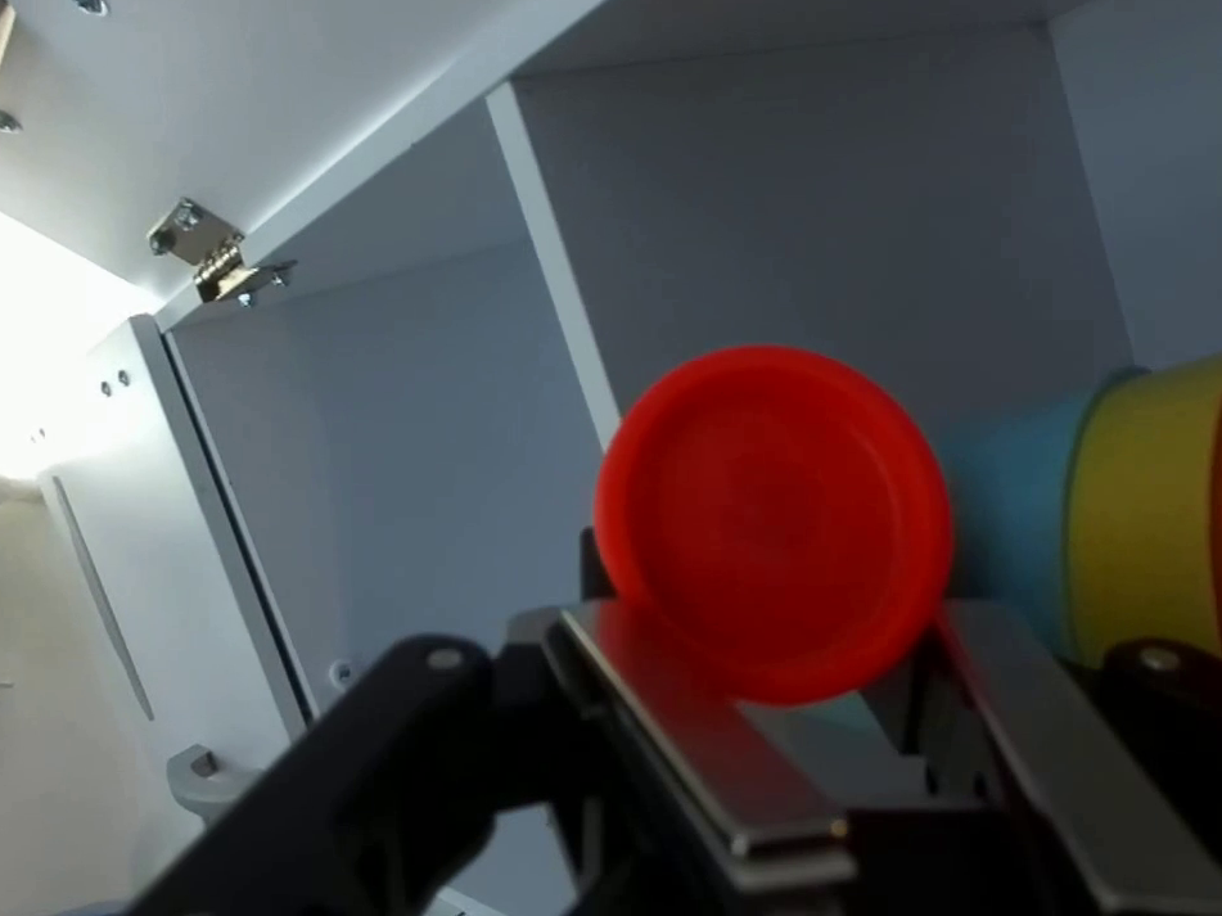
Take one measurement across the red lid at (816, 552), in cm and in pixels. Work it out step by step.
True size: about 4.7 cm
Endpoints: (641, 397), (915, 639)
Size in the image = sqrt((915 - 641)^2 + (639 - 397)^2) = 366 px
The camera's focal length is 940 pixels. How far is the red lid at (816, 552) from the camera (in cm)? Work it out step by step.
Distance from the camera = focal length * true size / size in the image = 940 * 4.7 / 366 = 12.1 cm
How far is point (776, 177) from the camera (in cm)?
24.1
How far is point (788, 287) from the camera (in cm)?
24.0
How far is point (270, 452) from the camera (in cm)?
40.5
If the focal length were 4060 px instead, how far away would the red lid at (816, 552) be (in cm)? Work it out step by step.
Distance from the camera = focal length * true size / size in the image = 4060 * 4.7 / 366 = 52.1 cm
